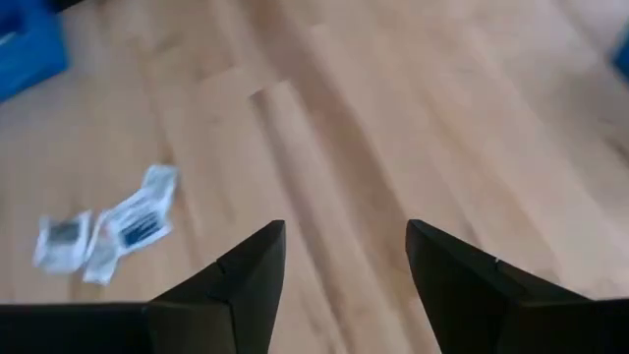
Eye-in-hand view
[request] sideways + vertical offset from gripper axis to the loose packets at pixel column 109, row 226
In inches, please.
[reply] Left: 8.1 inches, down: 3.6 inches.
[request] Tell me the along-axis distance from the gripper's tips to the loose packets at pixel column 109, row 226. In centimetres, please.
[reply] 16.3 centimetres.
